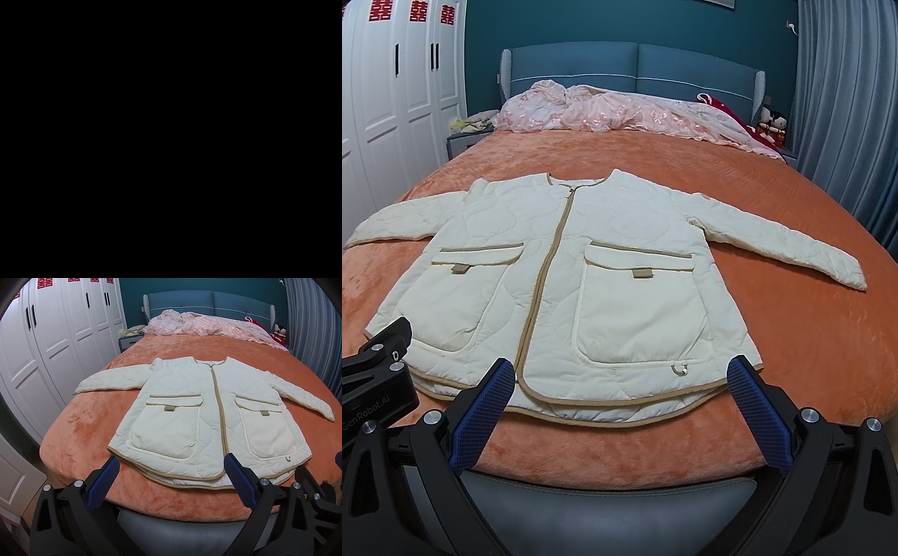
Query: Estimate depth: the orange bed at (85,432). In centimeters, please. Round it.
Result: 33 centimetres.
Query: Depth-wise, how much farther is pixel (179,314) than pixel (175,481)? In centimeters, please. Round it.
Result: 98 centimetres.
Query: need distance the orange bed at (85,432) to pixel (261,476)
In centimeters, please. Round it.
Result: 45 centimetres.
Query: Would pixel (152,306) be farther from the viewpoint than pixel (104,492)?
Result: Yes.
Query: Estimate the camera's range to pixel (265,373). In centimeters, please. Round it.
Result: 46 centimetres.
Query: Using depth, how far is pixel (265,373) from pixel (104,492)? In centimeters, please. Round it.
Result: 66 centimetres.
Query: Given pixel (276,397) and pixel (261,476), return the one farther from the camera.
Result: Pixel (276,397).
